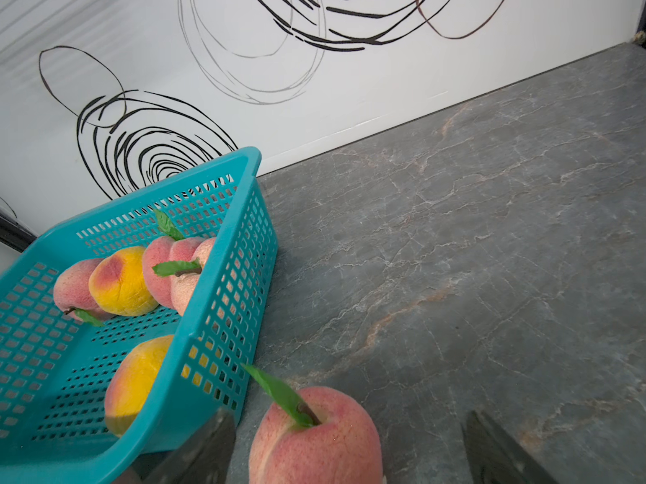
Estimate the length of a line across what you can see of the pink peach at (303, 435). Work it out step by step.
Physical span ≈ 6.6 cm
Edges: (255, 435), (378, 435)
Span in the image = 378 − 255 = 123 px
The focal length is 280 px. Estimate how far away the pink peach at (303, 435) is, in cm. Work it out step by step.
Distance from the camera = focal length × physical span ÷ span in the image = 280 × 6.6 ÷ 123 = 15.0 cm
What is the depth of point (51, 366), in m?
0.343
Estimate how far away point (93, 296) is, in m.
0.313
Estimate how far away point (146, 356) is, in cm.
19.7
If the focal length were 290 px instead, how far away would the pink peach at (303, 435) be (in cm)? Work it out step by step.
Distance from the camera = focal length × physical span ÷ span in the image = 290 × 6.6 ÷ 123 = 15.6 cm
